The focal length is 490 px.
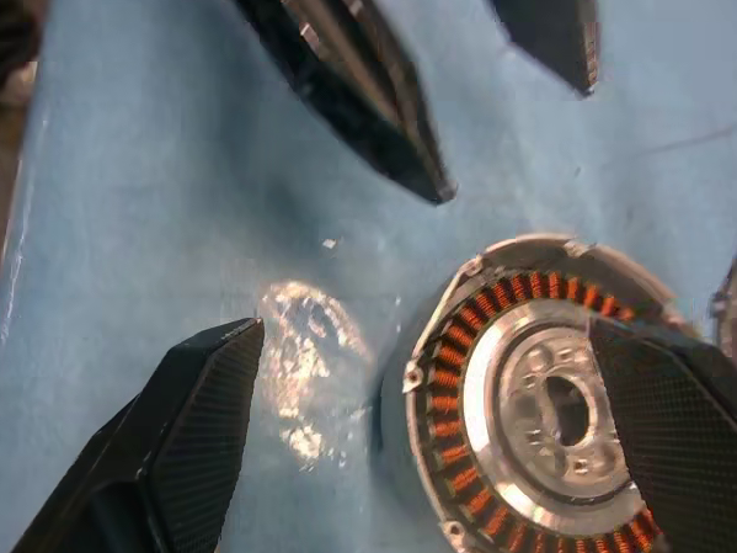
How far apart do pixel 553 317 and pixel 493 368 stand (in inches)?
0.95

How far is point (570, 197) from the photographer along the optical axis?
18.0 centimetres

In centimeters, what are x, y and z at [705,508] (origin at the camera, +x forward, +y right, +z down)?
(6.7, 4.7, 3.3)

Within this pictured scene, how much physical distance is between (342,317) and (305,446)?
0.04m

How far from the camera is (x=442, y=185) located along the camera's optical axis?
0.338ft

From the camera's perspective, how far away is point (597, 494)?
120mm

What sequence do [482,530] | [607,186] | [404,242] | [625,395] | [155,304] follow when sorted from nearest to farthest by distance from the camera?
1. [625,395]
2. [482,530]
3. [155,304]
4. [404,242]
5. [607,186]

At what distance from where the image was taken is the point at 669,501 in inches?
2.93

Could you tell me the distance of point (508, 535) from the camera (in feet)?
0.37

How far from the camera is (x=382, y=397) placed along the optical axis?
0.14 meters

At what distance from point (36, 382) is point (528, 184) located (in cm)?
16.6

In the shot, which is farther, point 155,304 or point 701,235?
point 701,235

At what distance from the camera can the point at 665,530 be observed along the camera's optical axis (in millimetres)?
76

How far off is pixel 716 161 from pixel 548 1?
127mm

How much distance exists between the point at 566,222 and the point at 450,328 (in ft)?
0.26

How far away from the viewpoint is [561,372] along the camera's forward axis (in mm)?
128

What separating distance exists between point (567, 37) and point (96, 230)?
0.14m

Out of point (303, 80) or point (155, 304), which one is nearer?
point (303, 80)

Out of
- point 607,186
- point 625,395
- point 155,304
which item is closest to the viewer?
point 625,395

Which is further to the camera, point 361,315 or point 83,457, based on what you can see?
point 361,315

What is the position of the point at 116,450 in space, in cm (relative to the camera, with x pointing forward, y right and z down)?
(6.1, -3.2, 2.2)

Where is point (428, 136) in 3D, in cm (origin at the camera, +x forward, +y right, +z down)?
(9.8, 1.2, -2.8)

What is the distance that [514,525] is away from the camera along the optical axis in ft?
0.38
